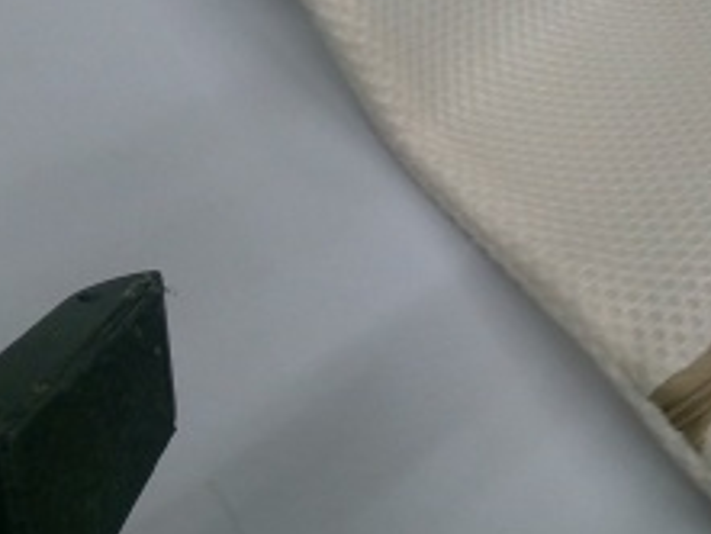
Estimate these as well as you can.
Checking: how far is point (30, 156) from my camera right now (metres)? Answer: It's 0.181 metres away.
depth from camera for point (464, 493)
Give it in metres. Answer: I'd say 0.146 metres.
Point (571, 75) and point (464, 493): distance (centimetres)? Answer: Roughly 12.1 centimetres.
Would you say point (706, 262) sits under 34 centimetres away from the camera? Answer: yes
